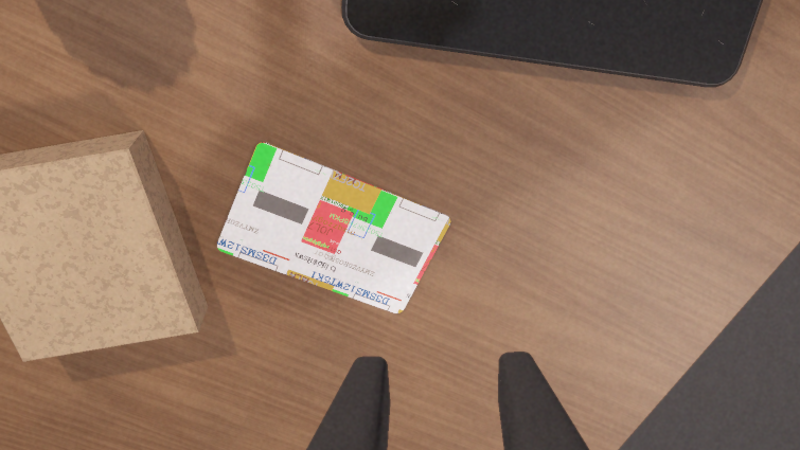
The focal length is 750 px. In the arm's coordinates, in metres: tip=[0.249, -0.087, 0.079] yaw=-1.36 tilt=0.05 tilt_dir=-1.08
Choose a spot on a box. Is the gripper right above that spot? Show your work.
Box: at (91, 250)
Going straight down, the gripper lands at: (416, 126)
Error right in the picture ≈ -0.128 m
Error up in the picture ≈ -0.037 m
Picture right, in the arm's axes = (cos(yaw), sin(yaw)) = (cos(-1.36), sin(-1.36)) = (0.209, -0.978)
Picture up, in the arm's axes = (-sin(yaw), cos(yaw)) = (0.978, 0.209)
Move = error right × picture right + error up × picture up = -0.128 × (0.209, -0.978) + (-0.037) × (0.978, 0.209) = (-0.063, 0.117) m
Goal = tip + move = (0.249, -0.087) + (-0.063, 0.117) = (0.186, 0.030) m
Length of the move = √((-0.063)² + 0.117²) = 0.133 m
Lined up (within 0.02 m)? 0.133 ≥ 0.02, so no
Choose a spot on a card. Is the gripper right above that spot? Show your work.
Card: at (331, 229)
Going straight down, the gripper lands at: (416, 126)
Error right in the picture ≈ -0.038 m
Error up in the picture ≈ -0.043 m
Picture right, in the arm's axes = (cos(yaw), sin(yaw)) = (cos(-1.36), sin(-1.36)) = (0.209, -0.978)
Picture up, in the arm's axes = (-sin(yaw), cos(yaw)) = (0.978, 0.209)
Move = error right × picture right + error up × picture up = -0.038 × (0.209, -0.978) + (-0.043) × (0.978, 0.209) = (-0.050, 0.028) m
Goal = tip + move = (0.249, -0.087) + (-0.050, 0.028) = (0.199, -0.059) m
Length of the move = √((-0.050)² + 0.028²) = 0.057 m
Lined up (within 0.02 m)? 0.057 ≥ 0.02, so no
